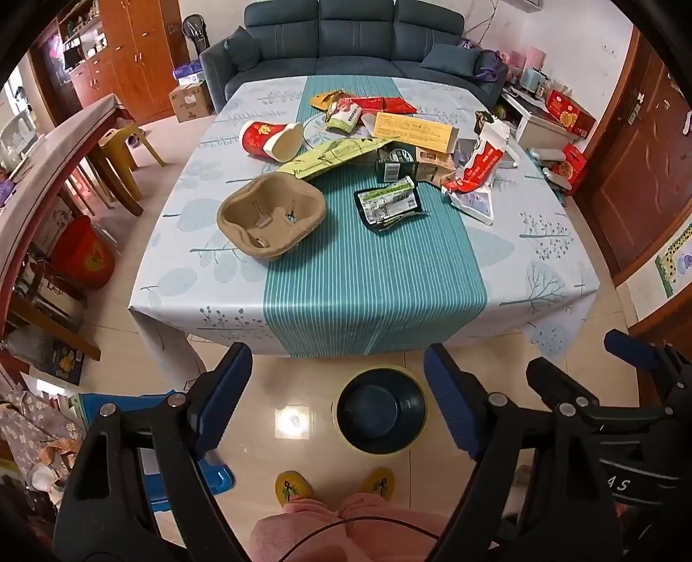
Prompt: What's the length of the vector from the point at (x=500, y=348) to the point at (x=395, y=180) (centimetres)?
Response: The distance from the point at (x=500, y=348) to the point at (x=395, y=180) is 86.0 cm.

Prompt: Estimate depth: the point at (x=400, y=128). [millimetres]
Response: From the lens, the point at (x=400, y=128) is about 330 mm away.

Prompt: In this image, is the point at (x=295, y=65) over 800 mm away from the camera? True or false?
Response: True.

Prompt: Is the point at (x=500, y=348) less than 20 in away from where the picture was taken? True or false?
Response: False.

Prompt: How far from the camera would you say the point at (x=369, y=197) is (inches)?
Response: From the lens, the point at (x=369, y=197) is about 11.8 in away.

